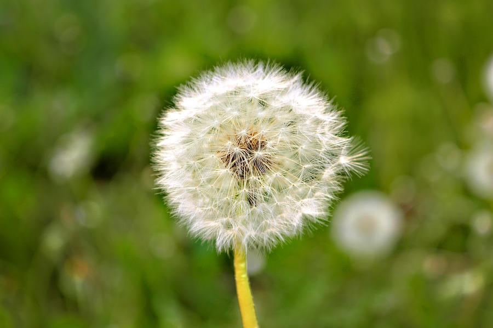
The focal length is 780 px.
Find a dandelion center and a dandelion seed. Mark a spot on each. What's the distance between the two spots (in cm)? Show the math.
Dandelion center: at (247, 154), depth ≈ 20.5 cm
Dandelion seed: at (253, 154), depth ≈ 20.6 cm
Difference in the image plane ≈ 0.2 cm
Depth difference = 20.6 − 20.5 = 0.1 cm
Straight-line distance = √(difference in the image plane² + depth difference²) = √(0.2² + 0.1²) = 0.2 cm
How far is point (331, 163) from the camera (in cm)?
21.0
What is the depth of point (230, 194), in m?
0.200
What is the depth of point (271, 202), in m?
0.203
